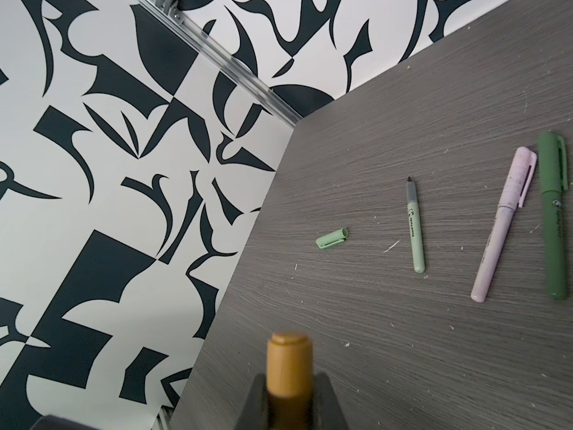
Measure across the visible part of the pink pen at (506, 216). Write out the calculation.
Actual size: about 13.7 cm
Edges: (478, 302), (529, 148)
Size in the image = sqrt((529 - 478)^2 + (302 - 148)^2) = 162 px
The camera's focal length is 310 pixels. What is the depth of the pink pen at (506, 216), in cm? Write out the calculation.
Distance from the camera = focal length * actual size / size in the image = 310 * 13.7 / 162 = 26.2 cm
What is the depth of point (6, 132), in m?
0.574
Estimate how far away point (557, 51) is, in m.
0.311
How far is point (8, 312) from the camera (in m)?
0.562
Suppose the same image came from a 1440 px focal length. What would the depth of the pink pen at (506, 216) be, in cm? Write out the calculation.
Distance from the camera = focal length * actual size / size in the image = 1440 * 13.7 / 162 = 121.8 cm
